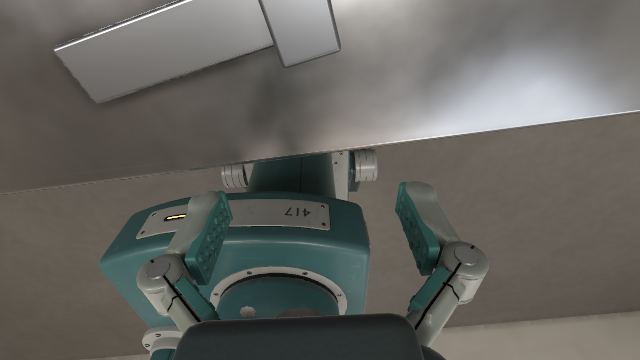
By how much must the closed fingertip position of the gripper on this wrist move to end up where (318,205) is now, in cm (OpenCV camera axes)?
(0.1, 2.1, 20.4)

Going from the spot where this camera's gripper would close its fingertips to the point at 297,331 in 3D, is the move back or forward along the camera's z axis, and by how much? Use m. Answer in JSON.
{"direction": "back", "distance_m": 0.084}

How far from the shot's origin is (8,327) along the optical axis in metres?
2.025

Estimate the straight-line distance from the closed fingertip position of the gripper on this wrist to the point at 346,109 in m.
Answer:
0.074

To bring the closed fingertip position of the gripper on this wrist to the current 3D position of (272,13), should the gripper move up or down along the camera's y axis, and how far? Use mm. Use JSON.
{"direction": "up", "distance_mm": 75}

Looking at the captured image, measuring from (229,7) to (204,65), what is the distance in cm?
3.0

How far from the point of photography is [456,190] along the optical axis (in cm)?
134.5

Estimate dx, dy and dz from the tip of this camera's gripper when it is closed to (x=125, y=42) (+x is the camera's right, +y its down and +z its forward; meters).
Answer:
(-0.089, -0.073, 0.015)

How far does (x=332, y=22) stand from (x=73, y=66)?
0.425 ft

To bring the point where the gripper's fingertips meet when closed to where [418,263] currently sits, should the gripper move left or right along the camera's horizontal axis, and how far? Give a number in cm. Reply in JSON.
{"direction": "right", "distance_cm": 3.7}

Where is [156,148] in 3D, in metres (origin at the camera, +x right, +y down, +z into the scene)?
(-0.106, -0.020, 0.184)

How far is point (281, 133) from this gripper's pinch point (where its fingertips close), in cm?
7.3

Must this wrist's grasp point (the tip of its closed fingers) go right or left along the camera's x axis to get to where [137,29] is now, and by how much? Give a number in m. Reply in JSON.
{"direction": "left", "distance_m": 0.082}

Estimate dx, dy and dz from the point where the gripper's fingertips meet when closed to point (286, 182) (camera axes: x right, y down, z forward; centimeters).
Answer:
(-4.9, -0.4, 32.4)

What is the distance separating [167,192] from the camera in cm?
130.9

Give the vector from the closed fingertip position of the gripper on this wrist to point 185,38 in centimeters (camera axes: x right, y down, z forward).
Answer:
(-6.1, -7.5, 1.4)

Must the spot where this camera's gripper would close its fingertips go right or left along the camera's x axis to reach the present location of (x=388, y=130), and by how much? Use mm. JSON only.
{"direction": "right", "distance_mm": 46}

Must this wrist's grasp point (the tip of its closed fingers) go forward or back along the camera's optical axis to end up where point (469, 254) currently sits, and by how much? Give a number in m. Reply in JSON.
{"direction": "back", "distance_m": 0.036}

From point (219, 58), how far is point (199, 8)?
0.071 feet

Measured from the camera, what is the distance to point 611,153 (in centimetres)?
123.8
